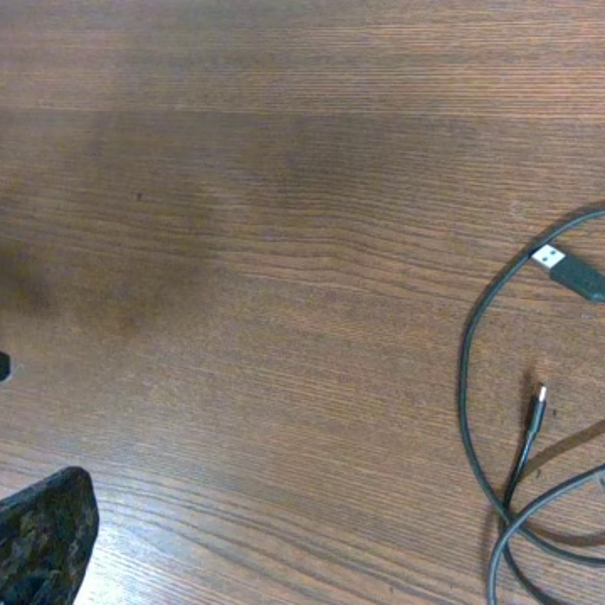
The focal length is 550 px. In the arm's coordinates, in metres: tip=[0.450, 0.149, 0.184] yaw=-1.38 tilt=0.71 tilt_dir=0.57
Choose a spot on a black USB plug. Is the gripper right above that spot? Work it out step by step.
Black USB plug: at (573, 274)
Where the gripper would land: (478, 450)
Gap right in the image ≈ 0.051 m
Gap up in the image ≈ 0.086 m
Image right, in the arm's axes = (cos(yaw), sin(yaw)) = (cos(-1.38), sin(-1.38)) = (0.190, -0.982)
Image up, in the arm's axes = (-sin(yaw), cos(yaw)) = (0.982, 0.190)
Move = gap right × image right + gap up × image up = 0.051 × (0.190, -0.982) + 0.086 × (0.982, 0.190) = (0.094, -0.034) m
Target = tip + move = (0.450, 0.149) + (0.094, -0.034) = (0.544, 0.115) m
Length of the move = √(0.094² + (-0.034)²) = 0.100 m
Lined up (within 0.02 m)? 0.100 ≥ 0.02, so no
